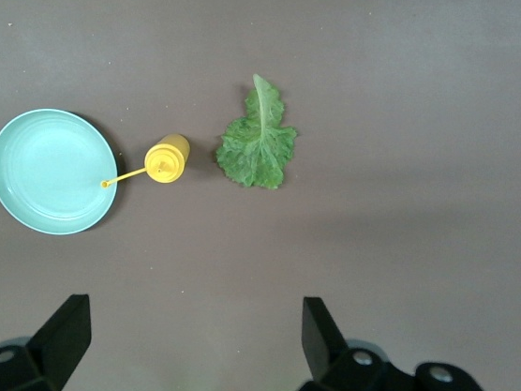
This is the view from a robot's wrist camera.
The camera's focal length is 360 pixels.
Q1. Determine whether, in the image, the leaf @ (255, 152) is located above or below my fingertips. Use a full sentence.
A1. The leaf @ (255, 152) appears above the fingertips in the image.

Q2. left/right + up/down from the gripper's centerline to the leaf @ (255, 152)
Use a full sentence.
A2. Getting the TCP in line with the leaf @ (255, 152) takes 0.063 metres to the right and 0.046 metres up.

